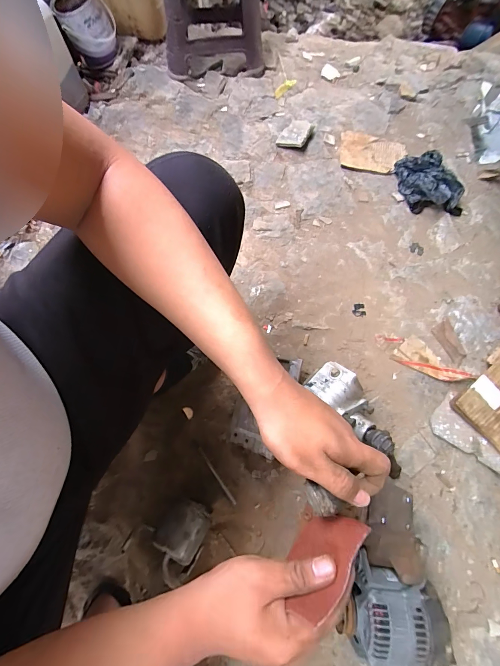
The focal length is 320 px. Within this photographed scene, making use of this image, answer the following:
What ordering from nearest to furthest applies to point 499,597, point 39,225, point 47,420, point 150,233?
point 150,233 → point 47,420 → point 499,597 → point 39,225

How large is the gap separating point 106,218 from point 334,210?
761 mm

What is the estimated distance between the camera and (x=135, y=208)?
267mm

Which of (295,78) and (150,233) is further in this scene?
(295,78)

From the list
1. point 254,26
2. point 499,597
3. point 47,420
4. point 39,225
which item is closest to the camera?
point 47,420

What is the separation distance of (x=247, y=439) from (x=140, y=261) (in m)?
0.508

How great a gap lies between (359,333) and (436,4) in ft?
5.486

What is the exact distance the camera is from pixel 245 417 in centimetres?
71.5

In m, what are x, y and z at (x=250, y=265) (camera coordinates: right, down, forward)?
(0.002, -0.184, 0.853)

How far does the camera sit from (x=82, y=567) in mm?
617

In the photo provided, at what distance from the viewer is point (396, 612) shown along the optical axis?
499 mm

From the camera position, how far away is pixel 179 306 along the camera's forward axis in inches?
11.31

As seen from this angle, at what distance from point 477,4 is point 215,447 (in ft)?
6.292

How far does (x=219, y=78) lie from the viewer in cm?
105.6

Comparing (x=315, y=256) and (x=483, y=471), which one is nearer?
(x=483, y=471)

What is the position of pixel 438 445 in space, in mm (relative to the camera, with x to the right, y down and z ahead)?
(415, 249, 695)

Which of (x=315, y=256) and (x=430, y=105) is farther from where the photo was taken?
(x=430, y=105)

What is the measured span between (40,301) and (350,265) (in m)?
0.719

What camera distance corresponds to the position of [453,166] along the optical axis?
2.924ft

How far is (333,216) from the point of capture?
0.888 m

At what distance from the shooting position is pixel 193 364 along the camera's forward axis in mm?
698

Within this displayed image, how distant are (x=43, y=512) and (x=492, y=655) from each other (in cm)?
80.4

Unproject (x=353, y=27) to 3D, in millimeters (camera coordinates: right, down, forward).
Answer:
(585, -1727, 1782)
